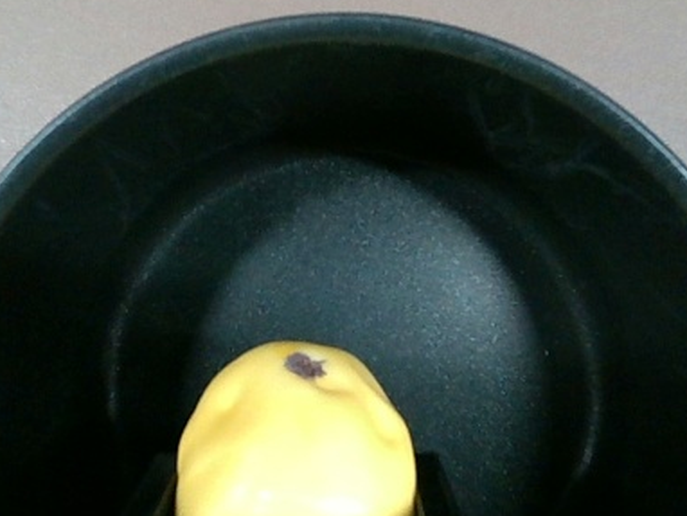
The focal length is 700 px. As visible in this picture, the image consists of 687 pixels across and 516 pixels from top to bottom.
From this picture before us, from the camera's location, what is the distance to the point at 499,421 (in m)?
0.213

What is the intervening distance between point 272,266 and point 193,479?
0.335ft

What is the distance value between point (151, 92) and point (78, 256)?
6.1 cm

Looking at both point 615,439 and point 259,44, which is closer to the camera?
point 259,44

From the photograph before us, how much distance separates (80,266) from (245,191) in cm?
5.6

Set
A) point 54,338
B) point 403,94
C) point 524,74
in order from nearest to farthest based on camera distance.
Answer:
point 524,74 < point 403,94 < point 54,338

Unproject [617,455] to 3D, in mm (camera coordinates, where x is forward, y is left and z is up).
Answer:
(199, -78, -56)

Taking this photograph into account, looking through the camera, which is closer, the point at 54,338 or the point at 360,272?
the point at 54,338

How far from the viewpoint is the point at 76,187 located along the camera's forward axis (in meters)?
0.159

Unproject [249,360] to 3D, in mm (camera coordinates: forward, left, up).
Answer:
(139, 19, -20)

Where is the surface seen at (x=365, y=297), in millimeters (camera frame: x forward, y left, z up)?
(218, -7, -12)

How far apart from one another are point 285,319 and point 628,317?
0.100 meters

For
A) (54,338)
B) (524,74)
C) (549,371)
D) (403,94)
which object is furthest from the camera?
(549,371)

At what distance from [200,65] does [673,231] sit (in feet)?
0.333

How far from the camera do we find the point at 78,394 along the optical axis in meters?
0.206

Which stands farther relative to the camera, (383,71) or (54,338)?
(54,338)

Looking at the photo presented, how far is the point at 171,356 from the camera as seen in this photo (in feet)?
0.721

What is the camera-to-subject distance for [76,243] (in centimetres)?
17.8

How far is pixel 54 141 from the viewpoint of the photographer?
14.0 cm

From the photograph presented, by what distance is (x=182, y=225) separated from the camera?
21.9cm

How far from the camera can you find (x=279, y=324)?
219 millimetres

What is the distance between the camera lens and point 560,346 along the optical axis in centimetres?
21.2

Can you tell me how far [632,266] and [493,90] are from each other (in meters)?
0.060
